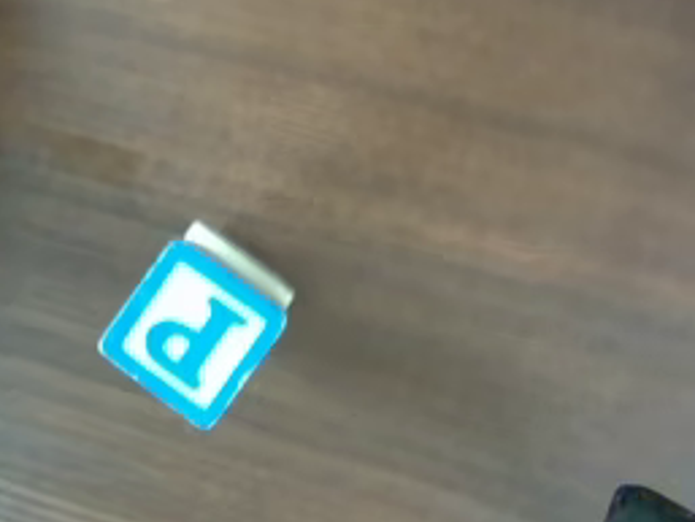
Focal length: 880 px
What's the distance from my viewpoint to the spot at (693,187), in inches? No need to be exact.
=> Close to 13 inches.
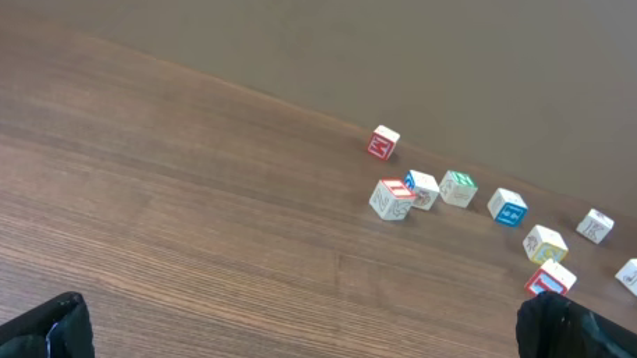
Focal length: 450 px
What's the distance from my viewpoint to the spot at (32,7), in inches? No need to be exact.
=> Close to 22 inches.
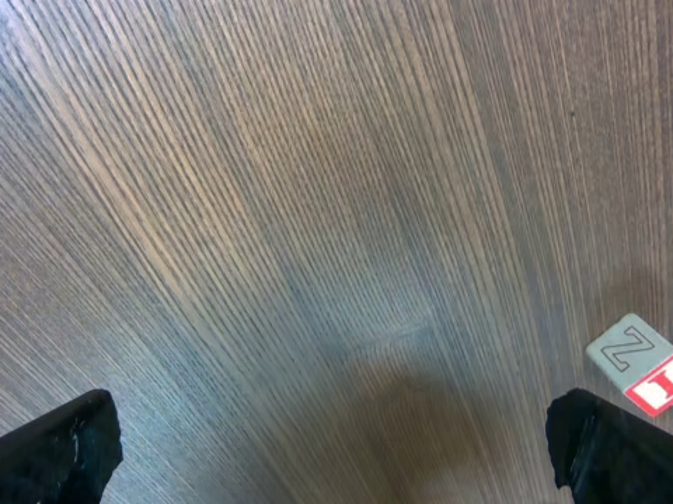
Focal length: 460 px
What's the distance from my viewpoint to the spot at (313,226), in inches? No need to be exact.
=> Close to 7 inches.
